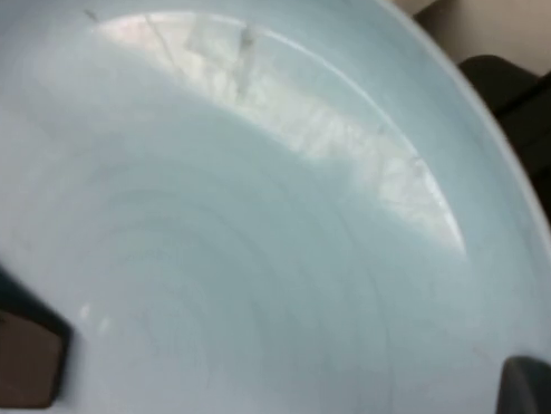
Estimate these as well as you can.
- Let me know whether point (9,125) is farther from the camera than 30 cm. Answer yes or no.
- No.
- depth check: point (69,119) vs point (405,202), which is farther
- Point (69,119).
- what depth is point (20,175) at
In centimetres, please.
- 17.1 cm.
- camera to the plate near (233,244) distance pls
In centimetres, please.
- 15.2 cm.
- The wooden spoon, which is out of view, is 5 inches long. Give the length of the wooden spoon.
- 5 inches
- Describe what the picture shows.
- A close-up of a glossy, pale blue round dish with faint concentric rings and a bright reflection, with dark gripper parts at the lower corners.
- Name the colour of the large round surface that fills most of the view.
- pale blue
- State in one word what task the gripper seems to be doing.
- Grasping
